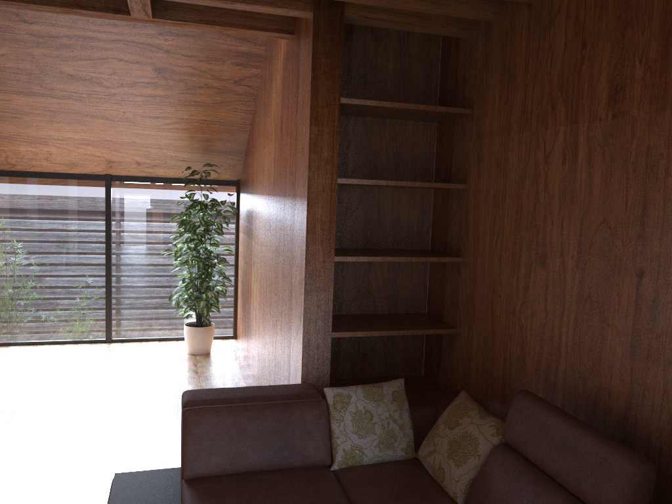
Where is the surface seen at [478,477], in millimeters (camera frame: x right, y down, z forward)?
(496, 827, 2168)

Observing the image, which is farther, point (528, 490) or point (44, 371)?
point (44, 371)

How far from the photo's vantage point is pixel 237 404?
248cm

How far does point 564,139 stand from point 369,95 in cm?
128

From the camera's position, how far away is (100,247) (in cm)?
534

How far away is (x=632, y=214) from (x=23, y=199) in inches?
196

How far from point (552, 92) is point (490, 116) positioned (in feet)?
1.55

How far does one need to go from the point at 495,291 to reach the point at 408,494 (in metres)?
1.00

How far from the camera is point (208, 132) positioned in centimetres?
487

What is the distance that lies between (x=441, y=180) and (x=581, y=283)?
130 centimetres

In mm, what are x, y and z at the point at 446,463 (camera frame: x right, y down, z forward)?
(400, 825, 2303)

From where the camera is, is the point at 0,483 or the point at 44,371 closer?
the point at 0,483

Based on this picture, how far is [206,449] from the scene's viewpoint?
2348 millimetres

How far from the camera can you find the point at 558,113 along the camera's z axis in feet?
7.50

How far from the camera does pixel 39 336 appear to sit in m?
5.28

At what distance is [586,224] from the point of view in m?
2.13

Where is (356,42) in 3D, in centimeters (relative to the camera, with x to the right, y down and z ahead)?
(6, -116, 317)

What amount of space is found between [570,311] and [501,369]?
0.57m

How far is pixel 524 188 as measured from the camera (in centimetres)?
251

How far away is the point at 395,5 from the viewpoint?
8.35 feet

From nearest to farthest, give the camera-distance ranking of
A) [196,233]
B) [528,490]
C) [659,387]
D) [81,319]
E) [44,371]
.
1. [659,387]
2. [528,490]
3. [44,371]
4. [196,233]
5. [81,319]

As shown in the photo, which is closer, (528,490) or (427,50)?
(528,490)

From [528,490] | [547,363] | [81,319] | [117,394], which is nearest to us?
[528,490]
